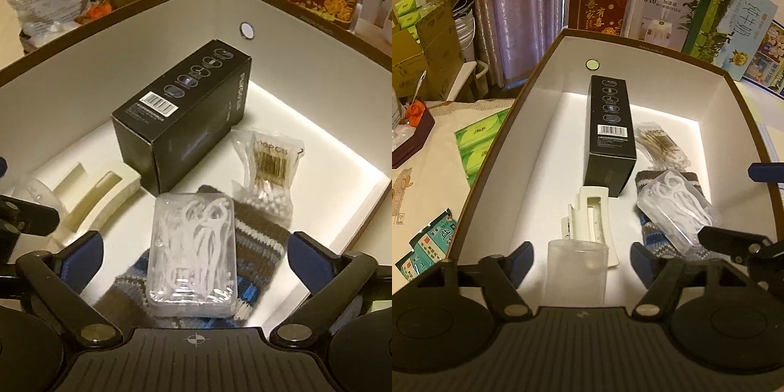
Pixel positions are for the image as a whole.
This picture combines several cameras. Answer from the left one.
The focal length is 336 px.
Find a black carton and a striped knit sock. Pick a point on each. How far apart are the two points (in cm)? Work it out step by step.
Black carton: at (183, 115), depth ≈ 23.7 cm
Striped knit sock: at (262, 240), depth ≈ 24.0 cm
Offset across the image ≈ 10.8 cm
Depth offset = 24.0 - 23.7 = 0.3 cm
Total distance = √(offset across the image² + depth offset²) = √(10.8² + 0.3²) = 10.8 cm
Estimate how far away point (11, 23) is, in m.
1.031
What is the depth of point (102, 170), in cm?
26.6
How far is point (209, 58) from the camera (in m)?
0.275
